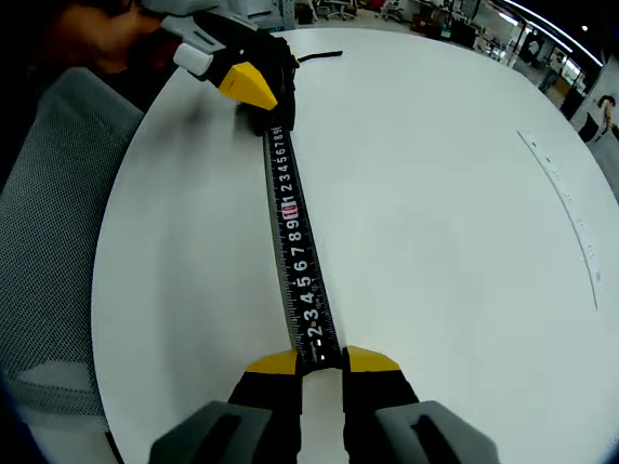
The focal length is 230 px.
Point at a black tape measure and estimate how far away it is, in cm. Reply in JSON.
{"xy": [305, 301], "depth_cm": 12.3}
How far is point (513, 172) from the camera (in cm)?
19.4
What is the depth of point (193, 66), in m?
0.116
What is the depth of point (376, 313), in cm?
13.5
